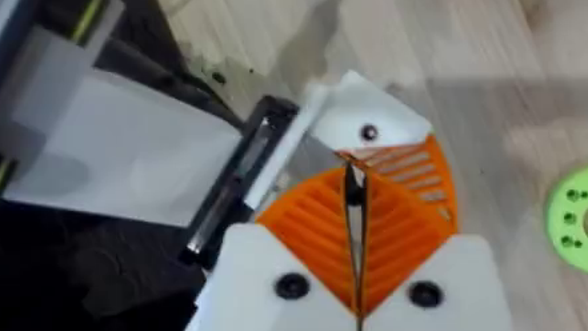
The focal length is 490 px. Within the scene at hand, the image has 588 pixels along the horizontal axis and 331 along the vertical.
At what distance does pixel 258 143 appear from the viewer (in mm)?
248

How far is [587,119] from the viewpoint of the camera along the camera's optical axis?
1.225 feet

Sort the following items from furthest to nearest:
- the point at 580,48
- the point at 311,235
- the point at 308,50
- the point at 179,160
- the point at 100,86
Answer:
the point at 308,50 > the point at 580,48 > the point at 179,160 > the point at 100,86 > the point at 311,235

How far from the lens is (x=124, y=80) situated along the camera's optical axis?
7.79 inches

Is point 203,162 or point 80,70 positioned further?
point 203,162

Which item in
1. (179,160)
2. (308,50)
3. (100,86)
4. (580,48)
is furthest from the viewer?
(308,50)

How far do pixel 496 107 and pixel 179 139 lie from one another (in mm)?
278

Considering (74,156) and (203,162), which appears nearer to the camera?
(74,156)

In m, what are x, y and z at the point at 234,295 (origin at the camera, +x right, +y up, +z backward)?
(-0.016, -0.036, -0.139)

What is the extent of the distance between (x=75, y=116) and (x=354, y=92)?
127 mm

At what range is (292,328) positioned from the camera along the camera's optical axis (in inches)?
5.01

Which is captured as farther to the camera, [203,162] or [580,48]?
[580,48]

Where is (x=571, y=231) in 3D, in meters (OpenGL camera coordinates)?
(0.222, -0.053, -0.371)

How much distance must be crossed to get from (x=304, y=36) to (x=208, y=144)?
22.3 centimetres

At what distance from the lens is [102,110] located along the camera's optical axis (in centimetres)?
19.2

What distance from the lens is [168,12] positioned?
46.5cm

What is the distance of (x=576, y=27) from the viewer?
0.367 metres

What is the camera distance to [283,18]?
434 mm

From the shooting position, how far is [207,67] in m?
0.461

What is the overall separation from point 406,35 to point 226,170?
0.230 m

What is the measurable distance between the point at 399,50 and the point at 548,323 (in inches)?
10.68

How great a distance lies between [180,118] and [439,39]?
260 millimetres

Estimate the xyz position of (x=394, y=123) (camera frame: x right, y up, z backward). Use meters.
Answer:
(0.051, 0.022, -0.246)
